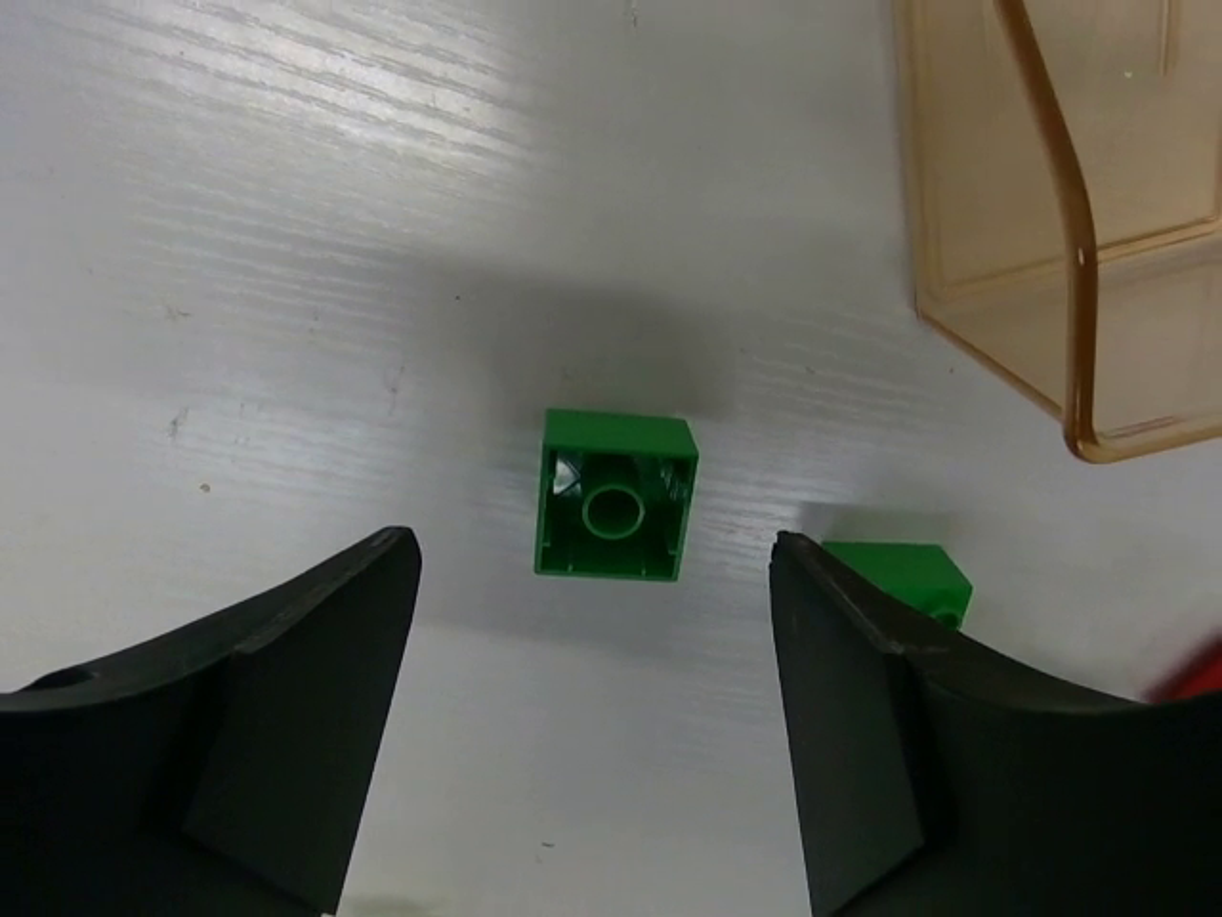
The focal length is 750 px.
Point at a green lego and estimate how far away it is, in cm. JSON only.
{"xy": [617, 478], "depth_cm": 15.5}
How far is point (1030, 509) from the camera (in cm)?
18.8
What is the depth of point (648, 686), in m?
0.207
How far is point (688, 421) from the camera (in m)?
0.173
